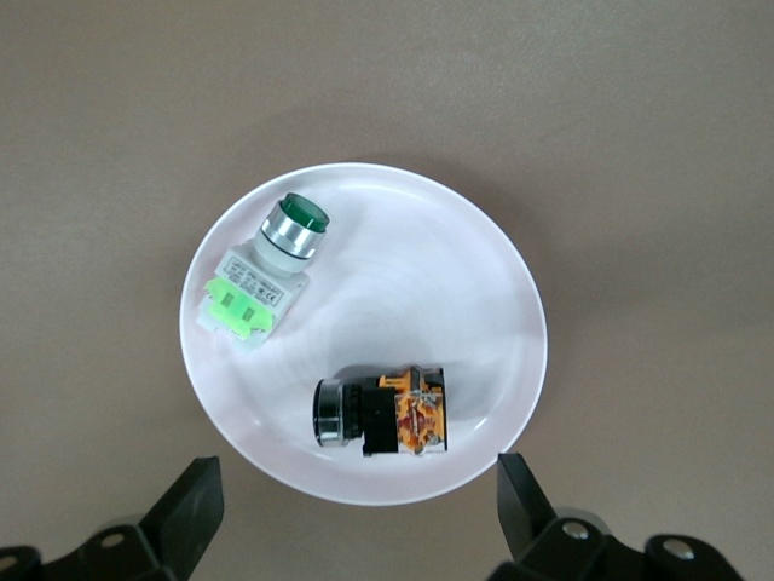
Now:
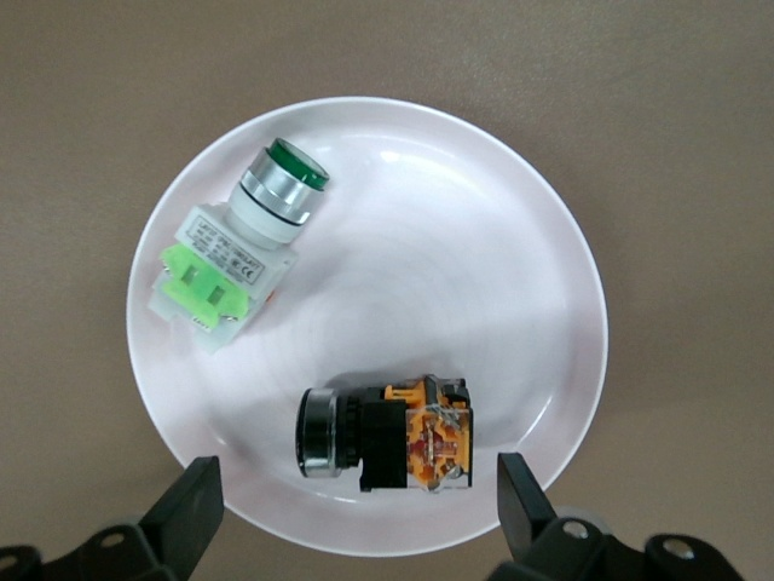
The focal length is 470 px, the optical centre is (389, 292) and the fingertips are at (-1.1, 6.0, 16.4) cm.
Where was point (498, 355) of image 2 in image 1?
[468, 349]
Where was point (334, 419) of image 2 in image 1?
[341, 402]
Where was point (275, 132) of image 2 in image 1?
[286, 188]
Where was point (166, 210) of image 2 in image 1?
[207, 247]
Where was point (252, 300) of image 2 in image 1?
[275, 317]
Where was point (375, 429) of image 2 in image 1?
[372, 410]
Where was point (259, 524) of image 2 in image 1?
[286, 482]
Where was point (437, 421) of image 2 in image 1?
[418, 403]
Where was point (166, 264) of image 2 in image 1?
[209, 292]
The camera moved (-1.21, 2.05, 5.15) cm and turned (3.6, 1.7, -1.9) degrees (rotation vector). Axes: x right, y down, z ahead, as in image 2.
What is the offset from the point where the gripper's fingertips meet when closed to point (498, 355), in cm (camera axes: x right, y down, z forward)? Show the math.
Same point in image 1: (468, 349)
Lens distortion: small
Corrected for the turn = (468, 349) rotated by (-3.6, -1.7, 1.9) degrees = (452, 381)
Parallax in x = 452 − 498 = -46 px
Pixels from centre = 452 − 389 = 63 px
Depth = (focal length × move right − pixels from centre × move ahead) / parallax = (470 × (-1.21) − 63 × 5.15) / (-46) = (-568.7 − 324.45) / (-46) = -893.15 / (-46) = 19.4 cm
Right of the camera = (x − centre x) × depth / focal length = (498 − 389) × 19.4 / 470 = 4.5 cm
Down from the camera = (y − centre y) × depth / focal length = (355 − 292) × 19.4 / 470 = 2.6 cm
From the fingertips = (right, down, depth) − fingertips = (4.5, 2.6, 19.4) − (-1.1, 6.0, 16.4) = (5.6, -3.4, 3.0) cm
Between the fingers? no
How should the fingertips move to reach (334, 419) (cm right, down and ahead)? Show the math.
Same point in image 1: (341, 402)
Lens distortion: small
Corrected for the turn = (341, 402) rotated by (-3.6, -1.7, 1.9) degrees = (322, 432)
Parallax in y = 432 − 419 = 13 px
Pixels from centre = 432 − 292 = 140 px
Depth = (focal length × move down − pixels from centre × move ahead) / parallax = (470 × 2.05 − 140 × 5.15) / 13 = (963.5 − 721) / 13 = 242.5 / 13 = 18.7 cm
Right of the camera = (x − centre x) × depth / focal length = (334 − 389) × 18.7 / 470 = -2.2 cm
Down from the camera = (y − centre y) × depth / focal length = (419 − 292) × 18.7 / 470 = 5.1 cm
From the fingertips = (right, down, depth) − fingertips = (-2.2, 5.1, 18.7) − (-1.1, 6.0, 16.4) = (-1.1, -0.9, 2.3) cm
Between the fingers? no
